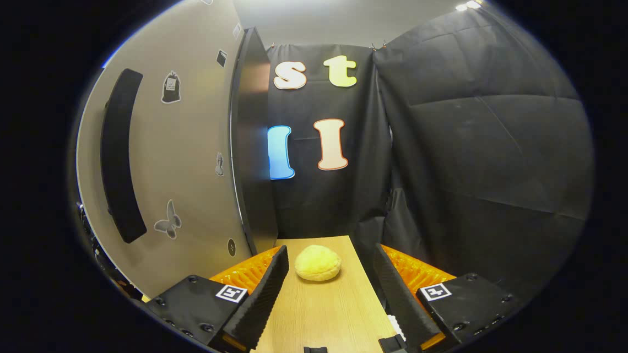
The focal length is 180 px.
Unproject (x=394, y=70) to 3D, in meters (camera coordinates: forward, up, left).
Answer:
(0.712, 0.655, -0.420)

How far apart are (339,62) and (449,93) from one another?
0.75m

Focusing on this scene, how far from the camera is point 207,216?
24.6 centimetres

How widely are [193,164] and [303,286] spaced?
19.61 inches

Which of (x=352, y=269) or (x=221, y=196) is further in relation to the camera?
(x=352, y=269)

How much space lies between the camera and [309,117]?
89.1 cm

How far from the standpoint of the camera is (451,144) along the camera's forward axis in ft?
1.54

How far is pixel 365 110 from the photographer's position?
923 mm

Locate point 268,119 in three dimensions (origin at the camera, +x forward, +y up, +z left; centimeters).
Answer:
(86.4, 34.2, 24.7)

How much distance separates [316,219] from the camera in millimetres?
934

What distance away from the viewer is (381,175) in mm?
886

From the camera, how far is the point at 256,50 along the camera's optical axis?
0.39m

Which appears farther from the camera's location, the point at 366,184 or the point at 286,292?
the point at 366,184

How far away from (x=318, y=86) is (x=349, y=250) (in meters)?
0.98

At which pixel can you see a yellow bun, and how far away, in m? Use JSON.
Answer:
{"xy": [318, 263], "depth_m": 0.483}

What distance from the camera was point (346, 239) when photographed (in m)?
0.78

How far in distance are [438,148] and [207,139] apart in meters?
0.71

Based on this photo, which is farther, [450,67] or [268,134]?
[268,134]
